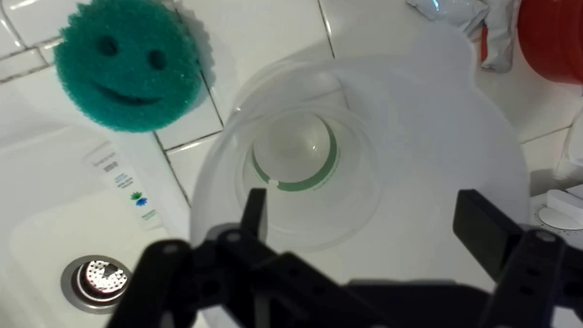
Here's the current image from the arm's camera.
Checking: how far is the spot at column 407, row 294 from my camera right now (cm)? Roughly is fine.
About 9 cm.

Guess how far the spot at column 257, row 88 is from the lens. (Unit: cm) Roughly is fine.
About 30 cm.

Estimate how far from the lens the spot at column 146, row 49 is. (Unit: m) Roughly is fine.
About 0.25 m.

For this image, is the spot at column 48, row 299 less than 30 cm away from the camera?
No.

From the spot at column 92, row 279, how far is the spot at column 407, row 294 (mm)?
About 618 mm.

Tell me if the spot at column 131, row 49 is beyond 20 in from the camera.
No.

